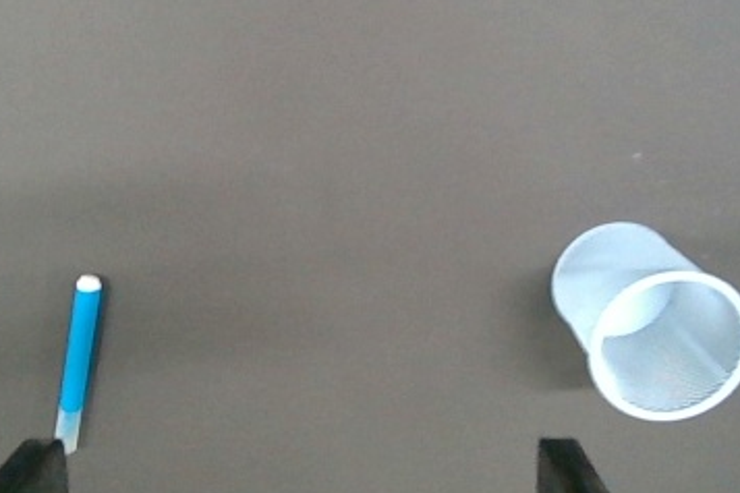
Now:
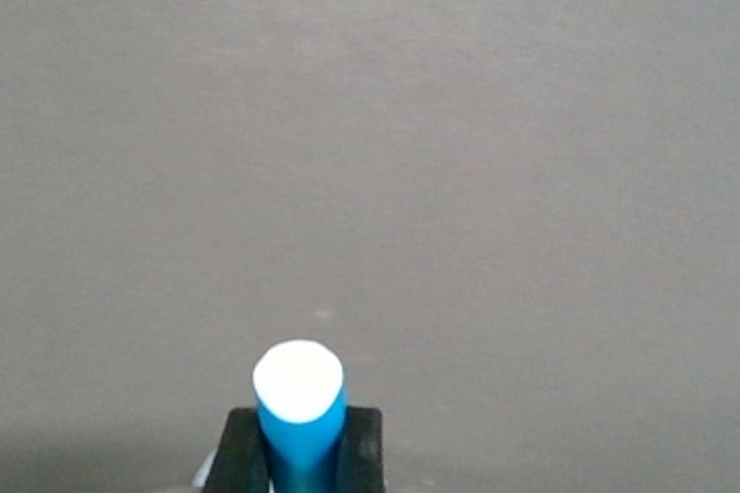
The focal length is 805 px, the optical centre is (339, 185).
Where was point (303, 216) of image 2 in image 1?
[621, 93]
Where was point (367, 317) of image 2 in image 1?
[665, 156]
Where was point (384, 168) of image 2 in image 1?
[677, 55]
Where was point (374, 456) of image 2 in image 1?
on the gripper
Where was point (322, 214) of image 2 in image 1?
[633, 91]
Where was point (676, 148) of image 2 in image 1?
out of view
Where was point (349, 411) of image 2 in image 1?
on the gripper
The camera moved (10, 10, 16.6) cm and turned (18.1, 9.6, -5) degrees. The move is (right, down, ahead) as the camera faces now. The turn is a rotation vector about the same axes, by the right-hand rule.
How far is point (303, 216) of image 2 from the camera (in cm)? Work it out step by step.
Match in image 1: (621, 93)
Lens distortion: small
Corrected for the turn = (621, 93) rotated by (-18.1, -9.6, 5) degrees = (475, 367)
Disparity in x = 475 - 303 = 172 px
Pixels from centre = 475 - 339 = 136 px
Depth = (focal length · move right - pixels from centre · move ahead) / disparity = (805 · 10 - 136 · 16.6) / 172 = (8050 - 2257.6) / 172 = 5792.4 / 172 = 33.7 cm
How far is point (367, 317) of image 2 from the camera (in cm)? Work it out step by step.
Match in image 1: (665, 156)
Lens distortion: small
Corrected for the turn = (665, 156) rotated by (-18.1, -9.6, 5) degrees = (517, 434)
Disparity in x = 517 - 367 = 150 px
Pixels from centre = 517 - 339 = 178 px
Depth = (focal length · move right - pixels from centre · move ahead) / disparity = (805 · 10 - 178 · 16.6) / 150 = (8050 - 2954.8) / 150 = 5095.2 / 150 = 34.0 cm
